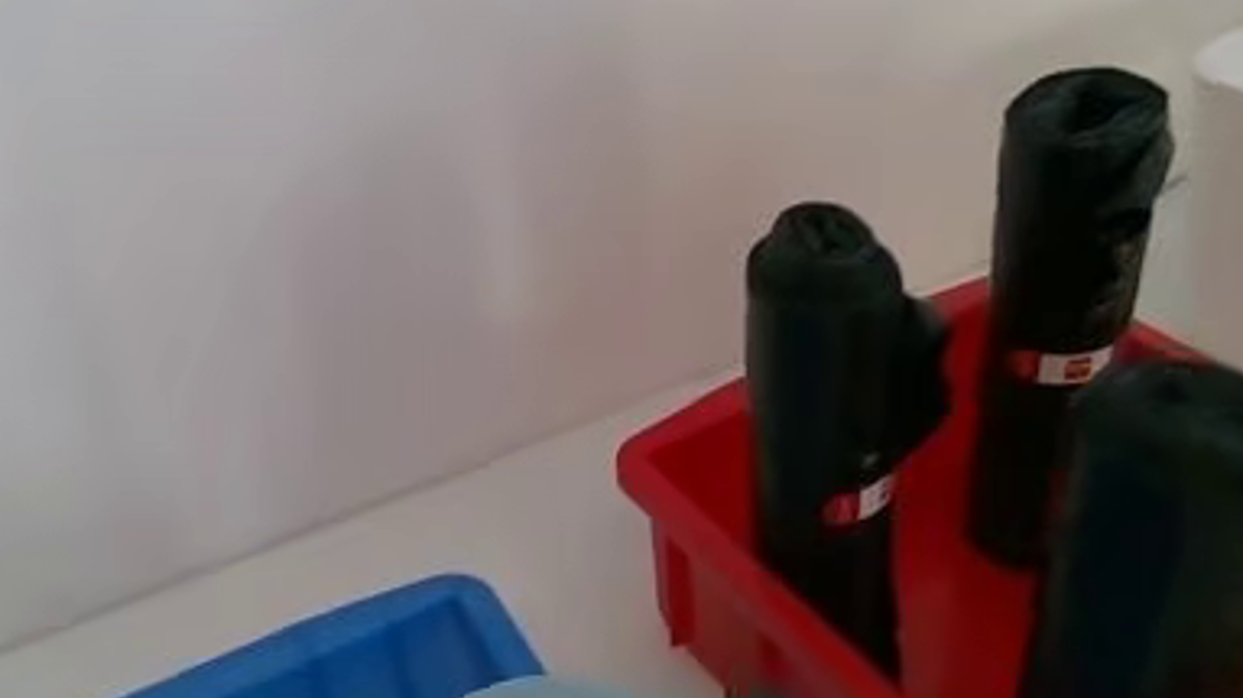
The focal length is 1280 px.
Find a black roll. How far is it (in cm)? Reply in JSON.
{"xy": [1085, 157], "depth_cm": 32.8}
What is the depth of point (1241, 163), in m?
0.45
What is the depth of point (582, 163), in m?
0.47
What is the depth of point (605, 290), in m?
0.50
